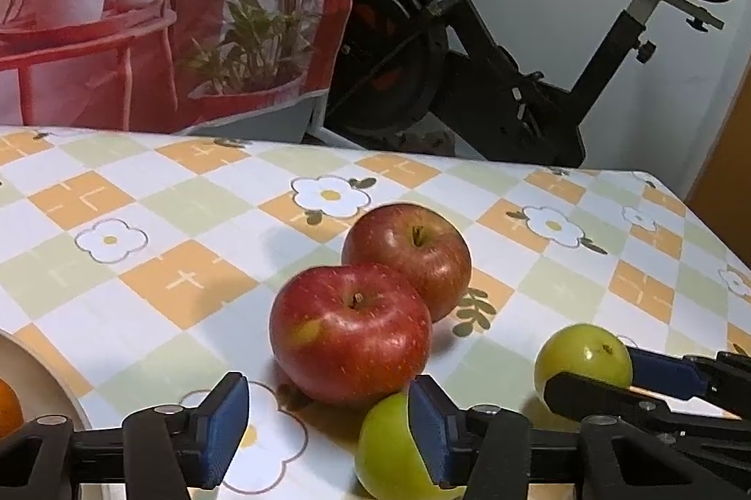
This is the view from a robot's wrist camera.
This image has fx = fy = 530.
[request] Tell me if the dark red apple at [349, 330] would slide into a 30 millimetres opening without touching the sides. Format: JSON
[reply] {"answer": false}
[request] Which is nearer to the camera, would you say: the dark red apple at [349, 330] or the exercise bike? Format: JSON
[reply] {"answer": "dark red apple"}
